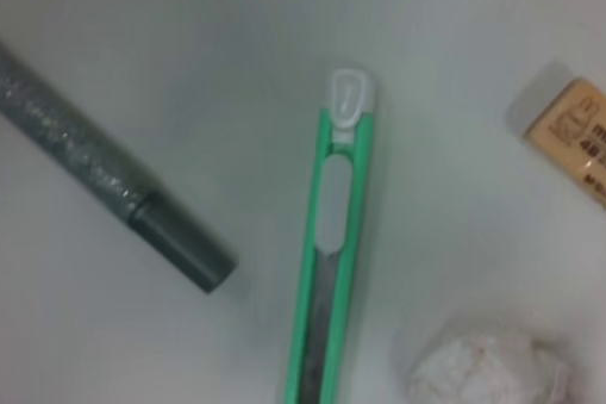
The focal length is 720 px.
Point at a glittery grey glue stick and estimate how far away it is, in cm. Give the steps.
Position in the image: (79, 157)
Endpoints: (59, 163), (94, 124)
Size in pixels = sqrt((94 - 59)^2 + (163 - 124)^2) = 52 px
True size ≈ 1.6 cm
Depth = focal length * true size / size in pixels = 720 * 1.6 / 52 = 22.2 cm
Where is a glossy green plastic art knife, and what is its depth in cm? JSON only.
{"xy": [328, 265], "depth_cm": 20.9}
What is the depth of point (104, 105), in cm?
22.4
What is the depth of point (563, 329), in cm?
20.9
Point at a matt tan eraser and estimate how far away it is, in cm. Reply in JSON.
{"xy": [598, 144], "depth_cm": 19.4}
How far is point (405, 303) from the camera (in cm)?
21.4
